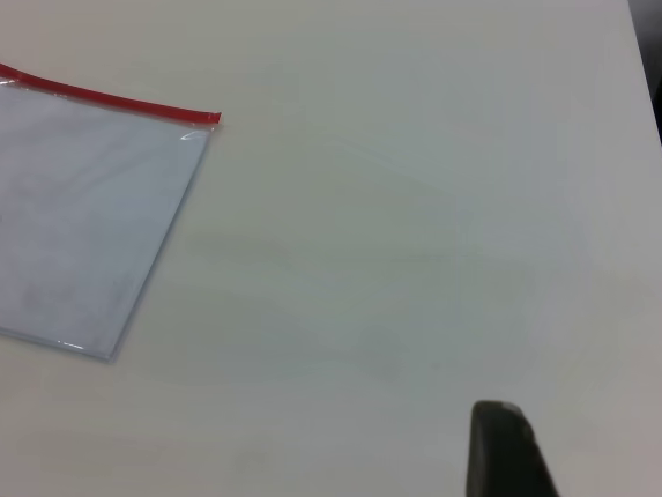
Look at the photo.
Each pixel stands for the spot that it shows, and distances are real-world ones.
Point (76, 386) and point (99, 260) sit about 4.0 inches from each other.
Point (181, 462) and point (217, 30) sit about 16.2 inches from each other.
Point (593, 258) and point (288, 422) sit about 10.9 inches from each other.
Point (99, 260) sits 21.0 inches from the camera.
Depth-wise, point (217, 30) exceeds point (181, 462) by 8.7 inches.
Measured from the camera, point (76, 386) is 18.8 inches away.
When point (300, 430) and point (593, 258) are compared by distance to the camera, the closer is point (300, 430).
